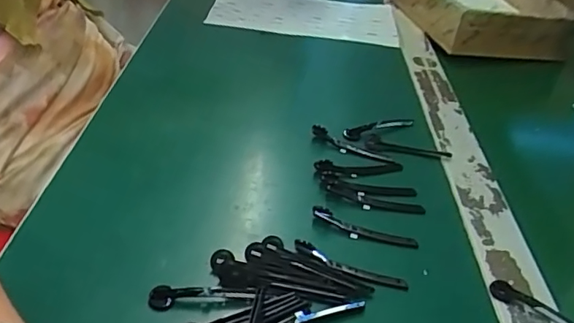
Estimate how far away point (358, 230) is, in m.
0.352
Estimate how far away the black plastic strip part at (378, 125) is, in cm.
47.0
